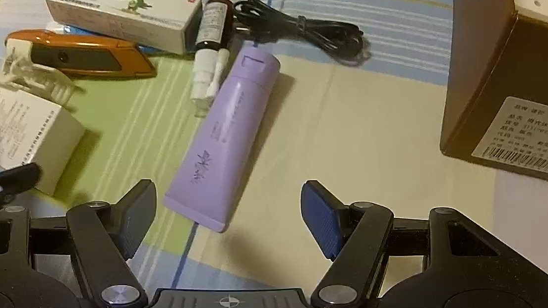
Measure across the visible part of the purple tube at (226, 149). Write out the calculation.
True size ≈ 11.0 cm
Opposite edges: (191, 218), (274, 57)
Size in pixels = sqrt((274 - 191)^2 + (218 - 57)^2) = 181 px
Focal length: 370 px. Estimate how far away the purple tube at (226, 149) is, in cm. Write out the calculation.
Depth = focal length * true size / size in pixels = 370 * 11.0 / 181 = 22.5 cm
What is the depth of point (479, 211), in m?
0.17
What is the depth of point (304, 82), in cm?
24.2
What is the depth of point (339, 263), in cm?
6.8
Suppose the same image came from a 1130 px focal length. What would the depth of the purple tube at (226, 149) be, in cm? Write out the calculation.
Depth = focal length * true size / size in pixels = 1130 * 11.0 / 181 = 68.7 cm
